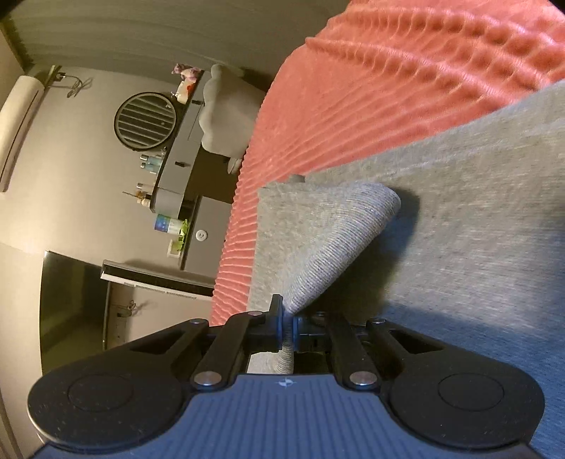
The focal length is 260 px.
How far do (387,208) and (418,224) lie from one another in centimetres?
2.7

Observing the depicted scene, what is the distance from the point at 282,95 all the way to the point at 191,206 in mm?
1114

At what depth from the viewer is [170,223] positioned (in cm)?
153.4

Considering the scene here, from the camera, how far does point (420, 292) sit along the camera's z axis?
0.383 feet

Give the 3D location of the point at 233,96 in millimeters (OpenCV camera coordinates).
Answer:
(-254, -682, 1095)

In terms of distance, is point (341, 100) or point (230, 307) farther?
point (230, 307)

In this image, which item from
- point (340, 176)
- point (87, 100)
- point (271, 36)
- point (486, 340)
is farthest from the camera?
point (87, 100)

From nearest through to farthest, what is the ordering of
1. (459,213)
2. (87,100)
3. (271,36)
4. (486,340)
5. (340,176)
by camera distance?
(486,340)
(459,213)
(340,176)
(271,36)
(87,100)

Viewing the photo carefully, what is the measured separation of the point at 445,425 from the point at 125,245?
1803 mm

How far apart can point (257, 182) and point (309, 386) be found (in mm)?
349

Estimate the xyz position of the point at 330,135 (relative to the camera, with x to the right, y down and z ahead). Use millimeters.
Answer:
(38, -94, 222)

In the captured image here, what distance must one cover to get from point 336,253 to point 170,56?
1672mm

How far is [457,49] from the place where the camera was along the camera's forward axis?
0.102m

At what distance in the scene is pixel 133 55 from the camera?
1.148 m

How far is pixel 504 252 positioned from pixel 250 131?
4.094 feet

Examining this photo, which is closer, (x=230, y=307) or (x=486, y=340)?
(x=486, y=340)

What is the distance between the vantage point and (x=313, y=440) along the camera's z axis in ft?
0.133

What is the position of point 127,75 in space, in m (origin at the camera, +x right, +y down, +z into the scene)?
(-1.187, -1.229, 1.399)

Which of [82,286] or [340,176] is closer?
[340,176]

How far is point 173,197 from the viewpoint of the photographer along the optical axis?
1277mm

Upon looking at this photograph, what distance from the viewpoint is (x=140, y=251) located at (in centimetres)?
151.8

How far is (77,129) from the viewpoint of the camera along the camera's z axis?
129.2cm

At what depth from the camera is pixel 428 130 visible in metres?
0.126
